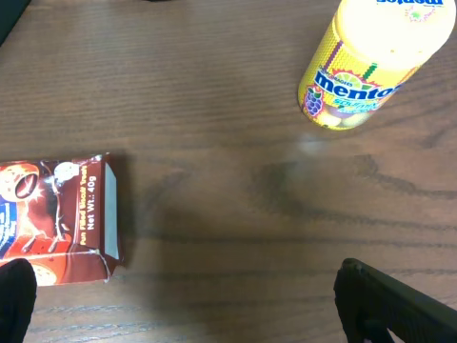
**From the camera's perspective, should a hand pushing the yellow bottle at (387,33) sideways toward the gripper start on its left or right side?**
Right

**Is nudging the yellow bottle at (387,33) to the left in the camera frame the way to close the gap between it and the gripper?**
Yes

